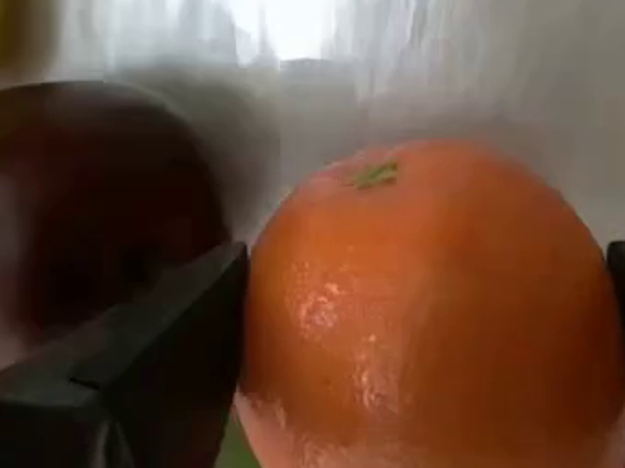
Euclidean distance to the orange seen at (423, 314) from fingertips - 0.032m
